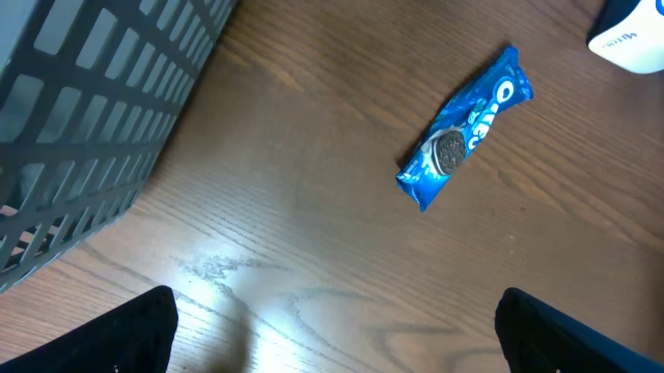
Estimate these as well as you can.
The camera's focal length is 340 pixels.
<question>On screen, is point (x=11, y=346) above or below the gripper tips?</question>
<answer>below</answer>
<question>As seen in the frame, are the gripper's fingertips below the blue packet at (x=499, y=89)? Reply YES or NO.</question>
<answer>YES</answer>
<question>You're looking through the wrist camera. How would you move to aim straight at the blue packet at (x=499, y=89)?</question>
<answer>16.8 centimetres to the right, 1.2 centimetres up</answer>
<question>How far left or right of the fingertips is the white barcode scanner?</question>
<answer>30.9 centimetres to the right</answer>
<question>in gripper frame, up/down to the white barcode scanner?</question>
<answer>6.2 centimetres up</answer>
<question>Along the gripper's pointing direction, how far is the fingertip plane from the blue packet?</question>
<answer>~27.9 centimetres</answer>
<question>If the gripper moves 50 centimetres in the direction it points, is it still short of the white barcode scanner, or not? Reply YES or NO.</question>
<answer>NO</answer>
